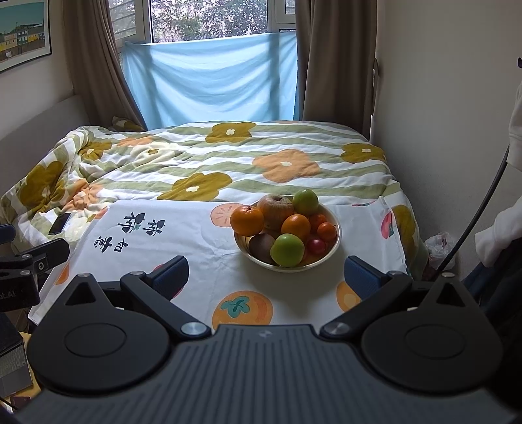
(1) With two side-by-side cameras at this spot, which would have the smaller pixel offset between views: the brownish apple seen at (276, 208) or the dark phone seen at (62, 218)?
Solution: The dark phone.
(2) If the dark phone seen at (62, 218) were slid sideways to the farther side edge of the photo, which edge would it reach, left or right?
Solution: Right.
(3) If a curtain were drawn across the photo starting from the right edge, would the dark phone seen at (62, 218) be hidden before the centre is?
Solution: No.
